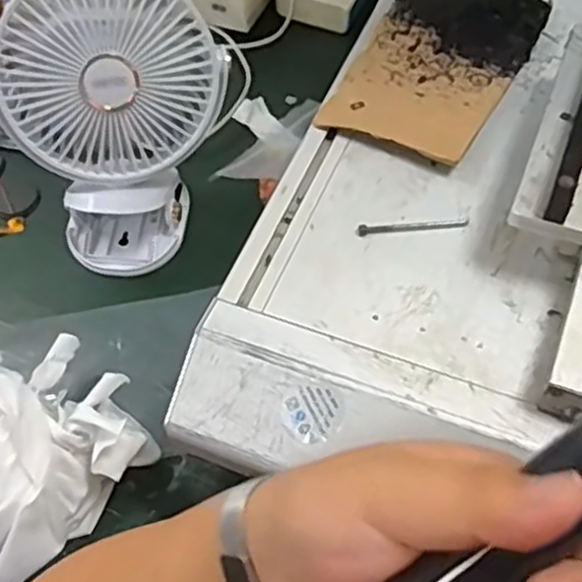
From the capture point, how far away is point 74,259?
58.1cm

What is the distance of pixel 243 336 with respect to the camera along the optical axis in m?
0.370

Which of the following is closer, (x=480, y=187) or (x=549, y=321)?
(x=549, y=321)

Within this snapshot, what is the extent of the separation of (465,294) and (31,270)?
36.3 cm

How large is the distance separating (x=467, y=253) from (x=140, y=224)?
0.300 metres

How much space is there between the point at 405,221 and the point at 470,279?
0.049 meters

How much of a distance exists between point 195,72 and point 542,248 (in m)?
0.274

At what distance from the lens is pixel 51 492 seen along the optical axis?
430 mm

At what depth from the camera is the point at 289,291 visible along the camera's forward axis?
0.386 metres

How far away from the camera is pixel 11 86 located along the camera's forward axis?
495mm

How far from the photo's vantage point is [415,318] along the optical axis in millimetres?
373

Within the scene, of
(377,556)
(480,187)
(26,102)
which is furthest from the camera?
(26,102)

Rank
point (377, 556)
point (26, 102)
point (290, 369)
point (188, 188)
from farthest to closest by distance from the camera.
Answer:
point (188, 188), point (26, 102), point (290, 369), point (377, 556)

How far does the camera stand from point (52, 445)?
437 mm

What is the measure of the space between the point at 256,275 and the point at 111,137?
0.213 metres

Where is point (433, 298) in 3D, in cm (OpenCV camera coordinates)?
(7.3, 0.4, 37.9)

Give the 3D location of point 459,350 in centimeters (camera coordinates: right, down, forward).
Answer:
(8.3, 2.9, 36.2)

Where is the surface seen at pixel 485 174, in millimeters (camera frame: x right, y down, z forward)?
(111, -66, 428)

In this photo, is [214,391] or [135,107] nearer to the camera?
[214,391]

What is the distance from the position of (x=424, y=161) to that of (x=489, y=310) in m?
0.105

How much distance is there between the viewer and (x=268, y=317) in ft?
1.242

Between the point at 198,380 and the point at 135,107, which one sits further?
the point at 135,107

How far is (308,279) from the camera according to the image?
389mm
